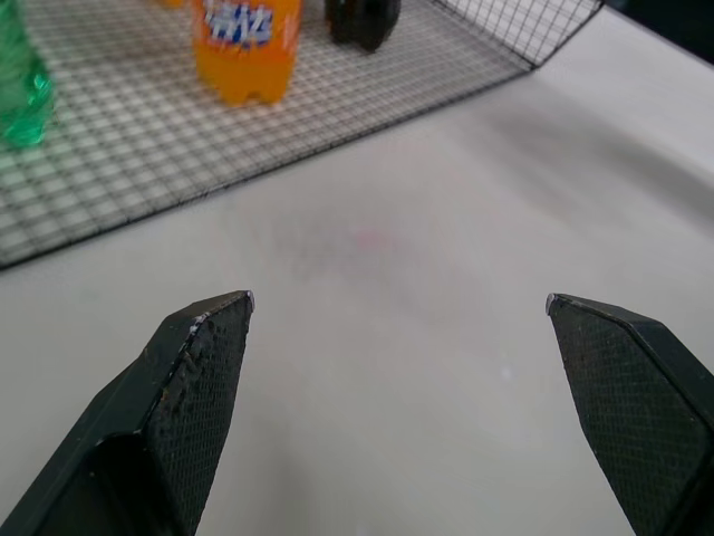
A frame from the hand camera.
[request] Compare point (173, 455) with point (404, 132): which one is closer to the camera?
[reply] point (173, 455)
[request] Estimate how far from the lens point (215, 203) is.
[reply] approx. 22 centimetres
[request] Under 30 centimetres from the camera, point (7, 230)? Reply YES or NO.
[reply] YES
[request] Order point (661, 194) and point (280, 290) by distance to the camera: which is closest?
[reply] point (280, 290)
